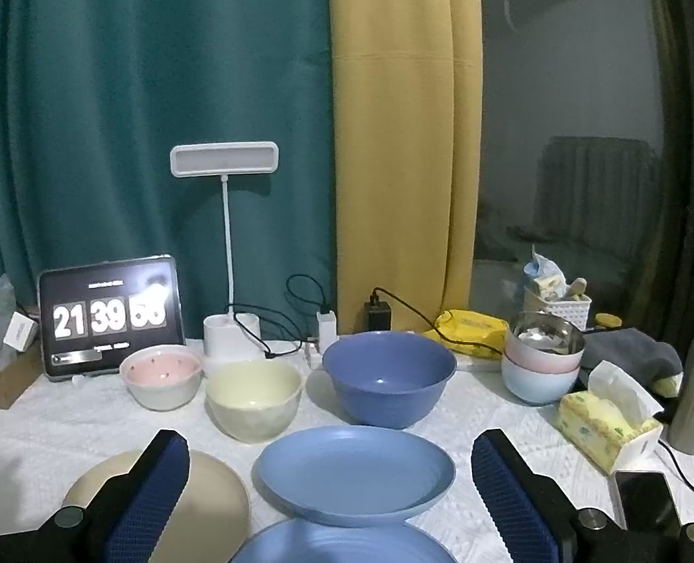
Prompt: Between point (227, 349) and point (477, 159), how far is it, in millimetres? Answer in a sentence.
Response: A straight line from point (477, 159) to point (227, 349) would be 494 millimeters long.

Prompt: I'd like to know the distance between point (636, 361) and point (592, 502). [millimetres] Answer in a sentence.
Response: The real-world distance between point (636, 361) and point (592, 502) is approximately 274 millimeters.

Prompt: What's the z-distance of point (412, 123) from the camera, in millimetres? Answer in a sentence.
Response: Judging by eye, point (412, 123) is 576 millimeters from the camera.

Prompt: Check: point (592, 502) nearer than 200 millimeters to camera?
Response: no

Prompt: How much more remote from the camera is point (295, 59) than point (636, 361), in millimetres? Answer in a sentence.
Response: Point (295, 59) is more remote from the camera than point (636, 361) by 79 millimeters.

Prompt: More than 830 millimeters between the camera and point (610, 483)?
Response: no

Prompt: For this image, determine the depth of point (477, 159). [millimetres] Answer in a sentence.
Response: The estimated depth of point (477, 159) from the camera is 601 millimeters.

